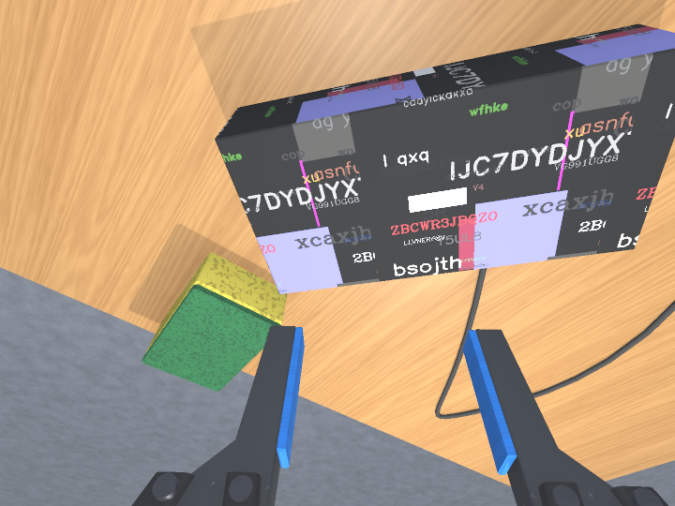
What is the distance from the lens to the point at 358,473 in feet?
6.940

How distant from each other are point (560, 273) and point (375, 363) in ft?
0.568

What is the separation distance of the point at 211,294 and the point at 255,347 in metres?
0.056

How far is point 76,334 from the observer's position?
4.609ft

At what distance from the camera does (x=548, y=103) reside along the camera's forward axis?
156mm

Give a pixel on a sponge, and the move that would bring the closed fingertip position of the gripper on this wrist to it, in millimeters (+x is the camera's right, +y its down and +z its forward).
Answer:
[216,324], offset (-99, 25, 151)

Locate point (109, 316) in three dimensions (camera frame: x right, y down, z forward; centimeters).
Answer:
(-81.4, 22.6, 133.5)

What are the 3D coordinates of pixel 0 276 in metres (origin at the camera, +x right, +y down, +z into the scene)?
(-1.107, 0.079, 1.229)

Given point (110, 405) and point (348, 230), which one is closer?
point (348, 230)

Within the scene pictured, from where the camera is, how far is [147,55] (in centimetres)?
19.2

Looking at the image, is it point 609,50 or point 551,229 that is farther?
point 551,229

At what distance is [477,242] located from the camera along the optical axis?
20.2 cm

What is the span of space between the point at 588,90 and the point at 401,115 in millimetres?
75

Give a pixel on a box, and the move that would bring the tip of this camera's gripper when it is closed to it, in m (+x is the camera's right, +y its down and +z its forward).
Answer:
[459,162], offset (0.043, -0.067, 0.063)

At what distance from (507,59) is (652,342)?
0.291m

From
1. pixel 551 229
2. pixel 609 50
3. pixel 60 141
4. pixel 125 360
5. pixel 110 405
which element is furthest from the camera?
pixel 110 405

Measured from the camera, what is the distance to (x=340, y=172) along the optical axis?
17.9cm

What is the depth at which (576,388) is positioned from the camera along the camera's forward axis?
0.366 meters

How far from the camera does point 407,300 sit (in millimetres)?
297
